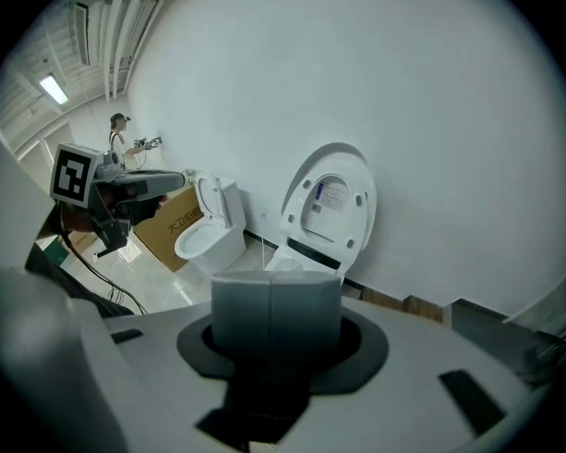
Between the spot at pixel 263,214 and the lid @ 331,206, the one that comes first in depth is the lid @ 331,206.
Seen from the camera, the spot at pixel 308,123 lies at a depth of 0.514 metres.
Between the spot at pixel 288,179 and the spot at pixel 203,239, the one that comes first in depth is the spot at pixel 288,179.
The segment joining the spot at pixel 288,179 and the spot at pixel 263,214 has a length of 0.412 metres.
